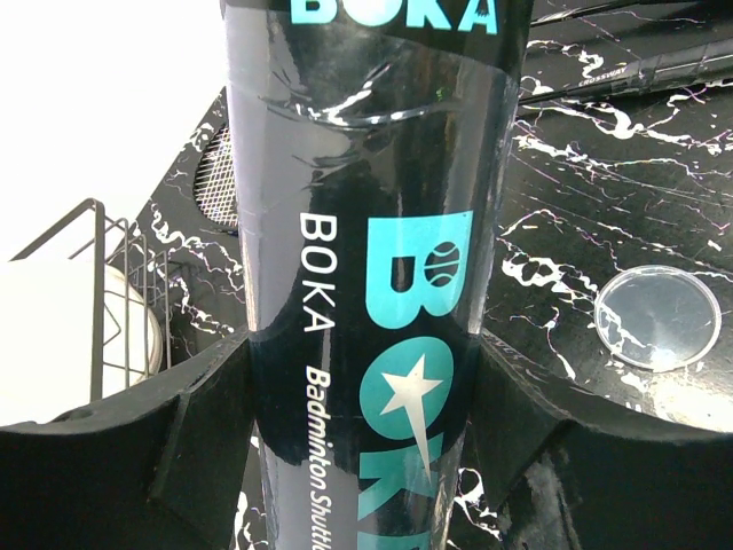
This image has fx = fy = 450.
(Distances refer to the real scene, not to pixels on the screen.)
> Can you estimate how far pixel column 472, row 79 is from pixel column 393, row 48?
about 1.5 cm
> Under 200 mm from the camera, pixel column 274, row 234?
yes
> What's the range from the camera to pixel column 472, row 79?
about 7.4 cm
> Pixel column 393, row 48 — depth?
about 6.9 cm
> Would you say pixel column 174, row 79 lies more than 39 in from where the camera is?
no
